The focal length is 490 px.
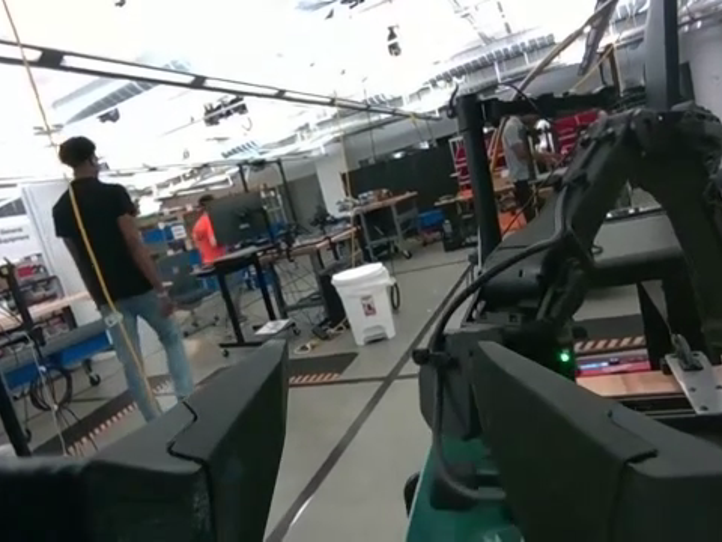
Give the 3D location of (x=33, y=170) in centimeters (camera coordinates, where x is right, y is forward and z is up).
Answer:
(-325.2, 465.4, 99.3)

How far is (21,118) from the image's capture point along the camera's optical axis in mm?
4475

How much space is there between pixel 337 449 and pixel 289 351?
6.130ft

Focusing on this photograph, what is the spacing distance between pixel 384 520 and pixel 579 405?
2054 mm

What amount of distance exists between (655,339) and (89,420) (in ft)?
12.46

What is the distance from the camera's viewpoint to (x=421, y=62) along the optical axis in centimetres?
551.0

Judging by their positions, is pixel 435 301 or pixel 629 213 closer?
pixel 629 213

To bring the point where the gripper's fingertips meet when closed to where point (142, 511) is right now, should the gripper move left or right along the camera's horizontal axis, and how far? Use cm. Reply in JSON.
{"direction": "left", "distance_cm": 2.3}

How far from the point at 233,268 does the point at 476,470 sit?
13.683ft

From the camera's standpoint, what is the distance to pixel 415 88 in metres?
5.66

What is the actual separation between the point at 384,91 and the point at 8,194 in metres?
4.12

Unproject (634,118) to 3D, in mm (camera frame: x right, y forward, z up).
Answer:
(238, 436, 133)

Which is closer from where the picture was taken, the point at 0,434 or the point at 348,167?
the point at 0,434

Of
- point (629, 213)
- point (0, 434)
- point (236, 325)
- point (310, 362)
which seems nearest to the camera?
point (629, 213)

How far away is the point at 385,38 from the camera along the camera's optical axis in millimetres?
5333

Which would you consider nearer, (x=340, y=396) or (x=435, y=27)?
(x=340, y=396)

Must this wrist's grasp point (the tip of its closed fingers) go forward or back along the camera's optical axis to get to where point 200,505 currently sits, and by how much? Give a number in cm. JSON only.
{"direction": "back", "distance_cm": 5.7}

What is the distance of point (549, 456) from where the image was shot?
7.6 centimetres

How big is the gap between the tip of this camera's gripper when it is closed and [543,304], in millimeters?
294

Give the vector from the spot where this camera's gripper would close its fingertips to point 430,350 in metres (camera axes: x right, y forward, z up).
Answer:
(0.047, 0.259, -0.039)

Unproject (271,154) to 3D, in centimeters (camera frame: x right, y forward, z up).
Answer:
(-106.3, 570.7, 137.1)

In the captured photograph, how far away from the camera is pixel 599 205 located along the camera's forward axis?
0.41 metres

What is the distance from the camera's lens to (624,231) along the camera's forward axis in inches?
45.71

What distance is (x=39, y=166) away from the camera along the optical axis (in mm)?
4674

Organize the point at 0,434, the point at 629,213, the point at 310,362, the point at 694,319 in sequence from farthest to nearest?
the point at 310,362
the point at 0,434
the point at 629,213
the point at 694,319

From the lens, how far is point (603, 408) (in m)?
0.07

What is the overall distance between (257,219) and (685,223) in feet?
13.82
